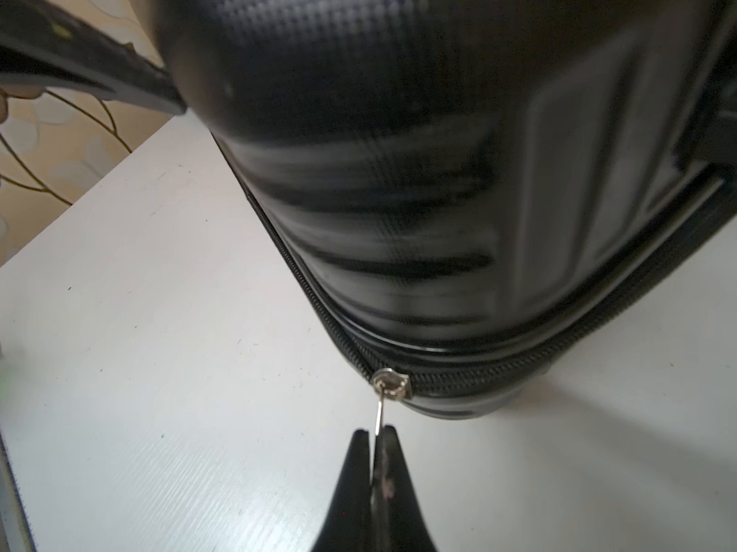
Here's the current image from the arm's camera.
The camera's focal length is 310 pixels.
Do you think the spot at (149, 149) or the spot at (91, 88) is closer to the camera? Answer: The spot at (91, 88).
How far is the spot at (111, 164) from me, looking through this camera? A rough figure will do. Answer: Roughly 61 centimeters.
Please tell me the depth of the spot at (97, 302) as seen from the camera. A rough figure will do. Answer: Roughly 35 centimeters.
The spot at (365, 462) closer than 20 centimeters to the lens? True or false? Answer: True.
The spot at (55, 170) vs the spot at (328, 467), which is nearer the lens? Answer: The spot at (328, 467).
